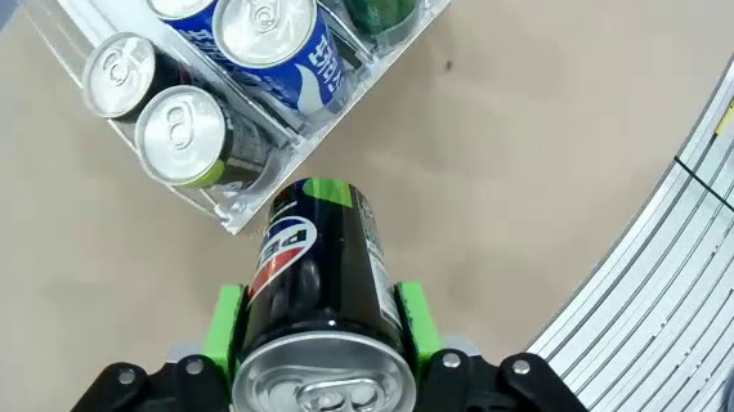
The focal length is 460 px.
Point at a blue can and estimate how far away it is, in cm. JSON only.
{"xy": [272, 30], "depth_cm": 21.4}
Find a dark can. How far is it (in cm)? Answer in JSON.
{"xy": [129, 71], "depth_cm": 24.4}
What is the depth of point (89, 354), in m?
0.366
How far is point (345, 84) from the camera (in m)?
0.322
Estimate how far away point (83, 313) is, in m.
0.371
